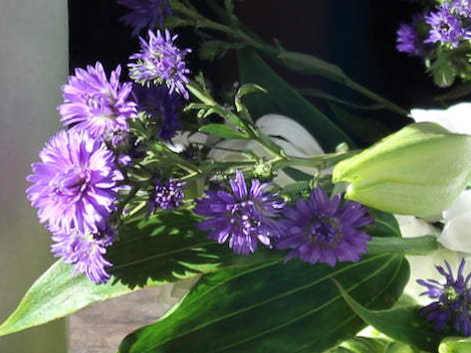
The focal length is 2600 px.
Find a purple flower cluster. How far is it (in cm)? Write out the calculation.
Position in the image: (163, 166)
Endpoints: (62, 86), (335, 265)
Size in the image = √((335 − 62)² + (265 − 86)²) = 326 px
Physical size ≈ 9.4 cm
Distance = focal length × physical size ÷ size in the image = 2600 × 9.4 ÷ 326 = 75.0 cm
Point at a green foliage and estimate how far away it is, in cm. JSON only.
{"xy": [240, 327], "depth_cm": 78.3}
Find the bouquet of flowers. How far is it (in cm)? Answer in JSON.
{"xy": [443, 228], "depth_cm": 80.1}
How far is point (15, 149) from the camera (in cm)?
79.1
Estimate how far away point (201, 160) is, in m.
0.766
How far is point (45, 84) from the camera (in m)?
0.800
